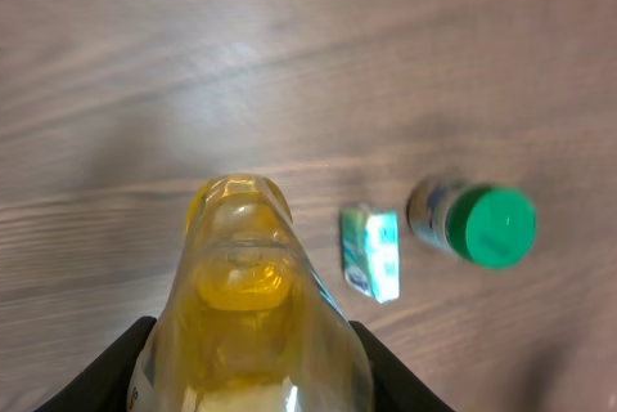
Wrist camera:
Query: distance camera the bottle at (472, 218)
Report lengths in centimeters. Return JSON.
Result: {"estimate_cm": 32.4}
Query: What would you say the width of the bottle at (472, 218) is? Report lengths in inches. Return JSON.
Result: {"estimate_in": 2.4}
